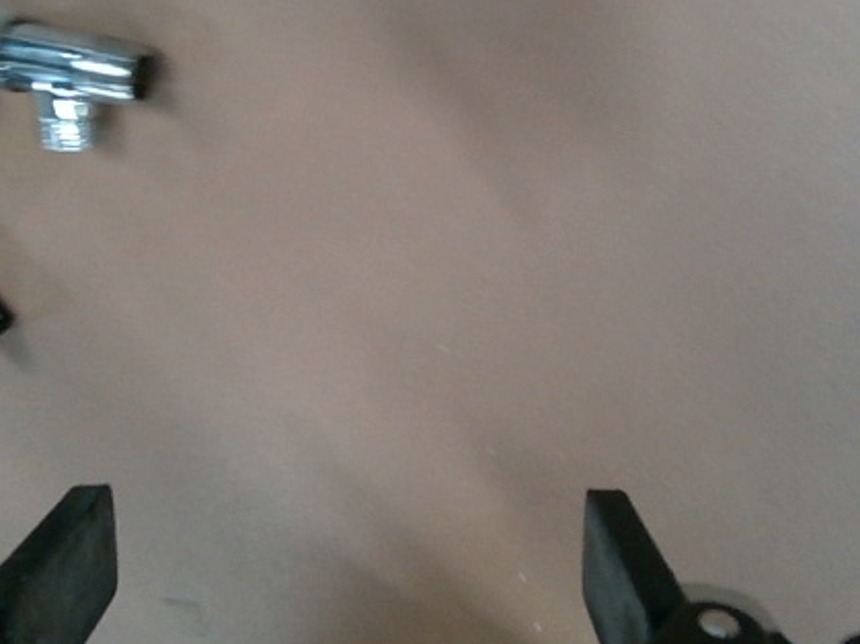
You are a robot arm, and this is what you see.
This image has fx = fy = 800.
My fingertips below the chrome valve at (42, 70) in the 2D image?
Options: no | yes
yes
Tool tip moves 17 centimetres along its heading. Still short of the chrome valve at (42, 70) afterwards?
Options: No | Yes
No
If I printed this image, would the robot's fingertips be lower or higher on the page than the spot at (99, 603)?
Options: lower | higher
higher
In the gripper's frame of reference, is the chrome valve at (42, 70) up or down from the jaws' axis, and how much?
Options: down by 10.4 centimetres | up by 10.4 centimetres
up by 10.4 centimetres
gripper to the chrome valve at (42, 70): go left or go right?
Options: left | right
left
